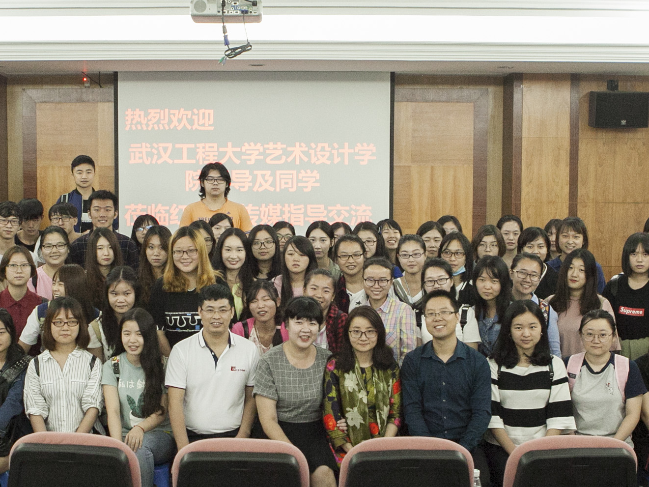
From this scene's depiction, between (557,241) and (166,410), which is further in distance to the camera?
(557,241)

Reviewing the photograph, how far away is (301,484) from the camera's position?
2350mm

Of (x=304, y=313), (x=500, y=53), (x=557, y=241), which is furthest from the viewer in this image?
(x=500, y=53)

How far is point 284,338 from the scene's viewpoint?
380 cm

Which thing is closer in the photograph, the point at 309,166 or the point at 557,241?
the point at 557,241

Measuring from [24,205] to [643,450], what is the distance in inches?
165

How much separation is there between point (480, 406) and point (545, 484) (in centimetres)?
105

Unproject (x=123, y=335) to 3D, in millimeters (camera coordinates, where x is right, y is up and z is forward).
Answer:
(-951, -437, 3532)

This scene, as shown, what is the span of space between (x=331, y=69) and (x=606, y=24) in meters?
2.37

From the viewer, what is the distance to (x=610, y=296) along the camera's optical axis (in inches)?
178

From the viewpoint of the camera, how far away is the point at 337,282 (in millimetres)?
4416

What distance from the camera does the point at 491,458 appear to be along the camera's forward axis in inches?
137

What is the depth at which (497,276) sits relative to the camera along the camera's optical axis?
13.6 ft

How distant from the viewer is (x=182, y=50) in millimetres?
6433

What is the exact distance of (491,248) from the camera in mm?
5012

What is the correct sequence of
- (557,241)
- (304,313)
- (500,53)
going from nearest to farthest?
(304,313)
(557,241)
(500,53)

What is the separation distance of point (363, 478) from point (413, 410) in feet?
3.93

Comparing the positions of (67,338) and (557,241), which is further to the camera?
(557,241)

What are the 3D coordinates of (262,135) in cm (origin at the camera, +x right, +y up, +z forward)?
(-60, 102, 731)

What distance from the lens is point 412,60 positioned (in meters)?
6.70

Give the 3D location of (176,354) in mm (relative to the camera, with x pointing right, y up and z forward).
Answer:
(-705, -525, 3566)

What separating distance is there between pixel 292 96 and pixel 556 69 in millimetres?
2415

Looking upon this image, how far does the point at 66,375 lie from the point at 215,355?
0.72m
